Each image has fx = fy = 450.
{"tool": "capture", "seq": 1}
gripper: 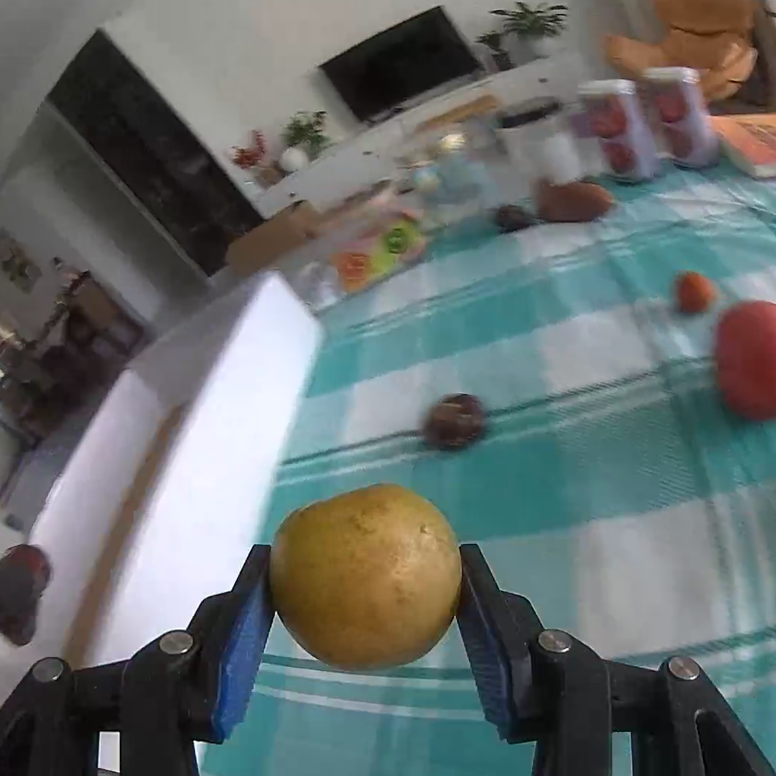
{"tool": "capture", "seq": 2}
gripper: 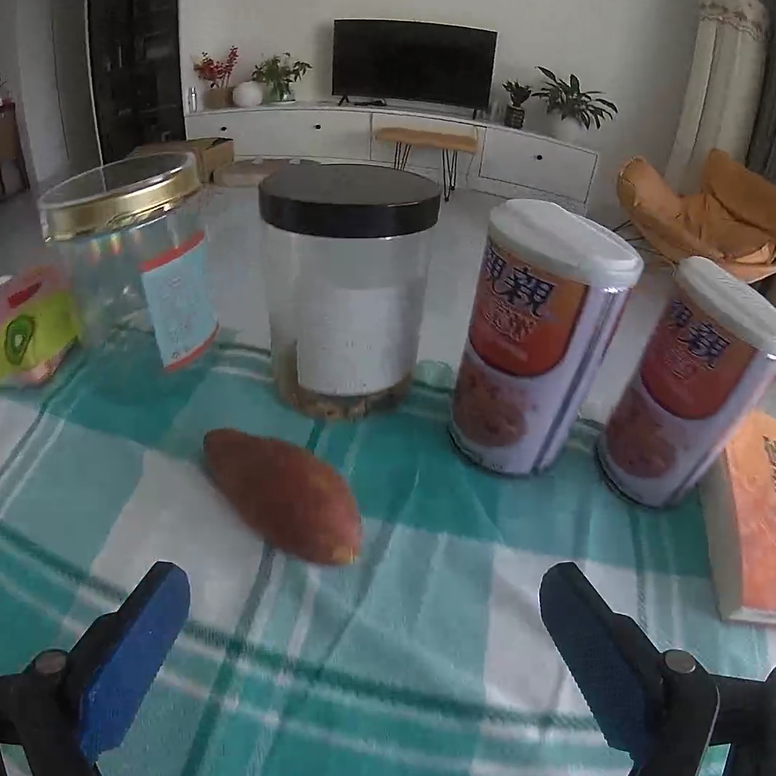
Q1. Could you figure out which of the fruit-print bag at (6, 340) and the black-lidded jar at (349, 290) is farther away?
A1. The fruit-print bag

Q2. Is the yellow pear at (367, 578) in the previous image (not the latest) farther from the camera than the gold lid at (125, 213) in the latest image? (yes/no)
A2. No

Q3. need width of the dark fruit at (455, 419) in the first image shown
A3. ~4.5 cm

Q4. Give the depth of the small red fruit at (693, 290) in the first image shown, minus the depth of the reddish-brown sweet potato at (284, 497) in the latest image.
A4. 7.6 cm

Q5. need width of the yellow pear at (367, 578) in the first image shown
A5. ~4.4 cm

